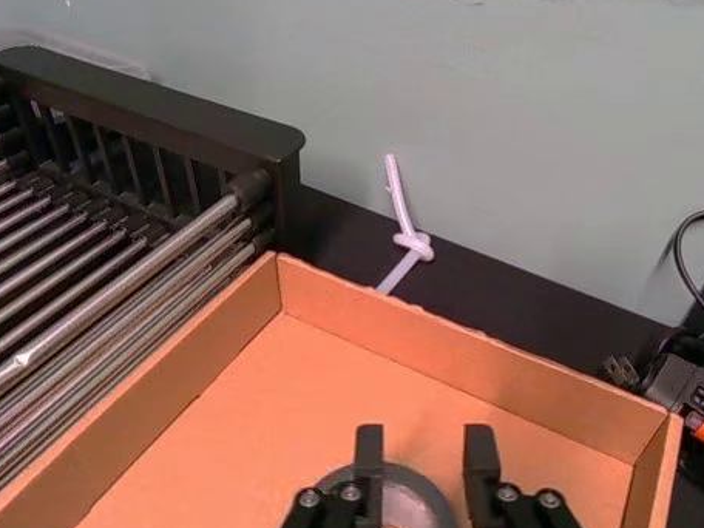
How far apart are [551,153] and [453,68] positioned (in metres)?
0.07

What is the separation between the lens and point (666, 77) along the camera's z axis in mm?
265

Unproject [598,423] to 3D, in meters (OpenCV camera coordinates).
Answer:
(0.106, 0.069, 0.253)

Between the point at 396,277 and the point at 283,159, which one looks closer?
the point at 283,159

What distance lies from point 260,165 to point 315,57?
119mm

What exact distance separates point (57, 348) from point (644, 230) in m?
0.28

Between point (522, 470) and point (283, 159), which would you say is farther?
point (283, 159)

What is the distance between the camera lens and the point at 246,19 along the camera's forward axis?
392mm

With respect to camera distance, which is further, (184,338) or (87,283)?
(87,283)

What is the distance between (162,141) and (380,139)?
13.0cm

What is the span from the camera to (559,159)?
31.8cm

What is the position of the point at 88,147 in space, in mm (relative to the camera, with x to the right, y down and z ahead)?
(-169, -75, 405)

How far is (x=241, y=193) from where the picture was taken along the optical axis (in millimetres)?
277

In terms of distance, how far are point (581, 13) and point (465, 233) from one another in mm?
150

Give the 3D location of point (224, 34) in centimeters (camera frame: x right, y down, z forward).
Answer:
(-8.4, -15.2, 41.0)

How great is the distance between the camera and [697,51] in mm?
252

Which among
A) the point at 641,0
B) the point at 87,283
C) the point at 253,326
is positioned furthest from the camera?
the point at 87,283

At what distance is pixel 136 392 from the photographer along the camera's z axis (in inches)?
9.78

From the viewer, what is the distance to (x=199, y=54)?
43.5 centimetres

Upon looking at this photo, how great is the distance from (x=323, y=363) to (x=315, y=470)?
0.06m

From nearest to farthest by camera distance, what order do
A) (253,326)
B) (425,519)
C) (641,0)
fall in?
(425,519)
(641,0)
(253,326)

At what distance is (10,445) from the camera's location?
214 millimetres

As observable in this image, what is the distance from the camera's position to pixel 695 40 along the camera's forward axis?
251 mm
